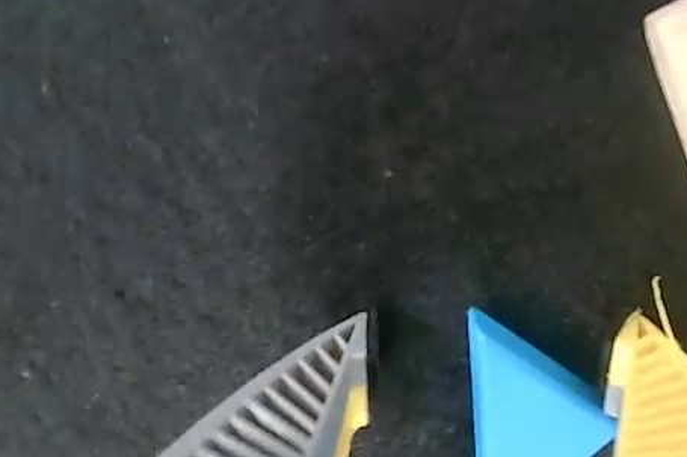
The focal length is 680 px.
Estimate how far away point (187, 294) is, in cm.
11.5
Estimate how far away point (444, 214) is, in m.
0.106
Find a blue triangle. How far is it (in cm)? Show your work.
Location: (542, 424)
Edges: (475, 422), (604, 415)
Size in the image = sqrt((604 - 475)**2 + (422 - 415)**2) = 129 px
Physical size ~ 2.1 cm
Distance from the camera = focal length * physical size / size in the image = 680 * 2.1 / 129 = 11.1 cm
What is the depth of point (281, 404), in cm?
9.9
